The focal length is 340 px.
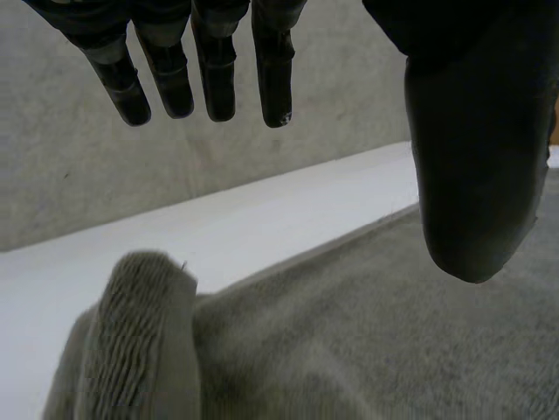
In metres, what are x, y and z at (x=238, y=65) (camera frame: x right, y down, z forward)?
(-0.086, -0.305, 0.707)

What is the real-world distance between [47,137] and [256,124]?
15.37 inches

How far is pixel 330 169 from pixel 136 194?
1.367 ft

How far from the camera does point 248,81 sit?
726 millimetres

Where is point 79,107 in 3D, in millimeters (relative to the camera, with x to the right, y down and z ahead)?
(-337, -178, 572)

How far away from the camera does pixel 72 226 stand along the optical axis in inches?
23.61

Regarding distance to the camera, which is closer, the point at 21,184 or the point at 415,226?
the point at 415,226

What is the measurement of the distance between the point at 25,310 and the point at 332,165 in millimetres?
644

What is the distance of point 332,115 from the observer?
2.833 ft

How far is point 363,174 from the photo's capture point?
0.676 metres

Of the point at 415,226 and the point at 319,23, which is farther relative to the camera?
the point at 319,23

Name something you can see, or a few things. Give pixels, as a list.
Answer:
- ridge (144, 336)

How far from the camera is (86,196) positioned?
0.603 metres

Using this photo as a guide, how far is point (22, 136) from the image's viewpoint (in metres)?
0.538

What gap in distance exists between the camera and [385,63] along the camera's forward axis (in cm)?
92.5

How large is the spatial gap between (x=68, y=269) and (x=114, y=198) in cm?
21.5

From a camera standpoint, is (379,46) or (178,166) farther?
(379,46)

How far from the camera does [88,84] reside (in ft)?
1.879
